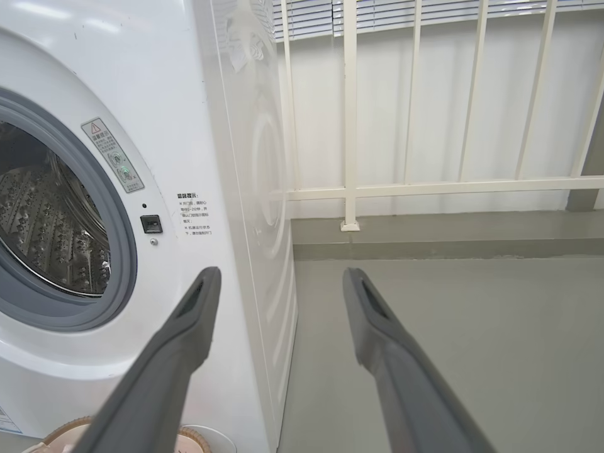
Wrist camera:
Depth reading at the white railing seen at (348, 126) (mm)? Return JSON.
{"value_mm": 1046}
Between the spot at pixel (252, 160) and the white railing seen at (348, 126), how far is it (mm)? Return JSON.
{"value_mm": 716}
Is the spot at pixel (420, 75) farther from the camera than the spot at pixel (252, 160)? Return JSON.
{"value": true}
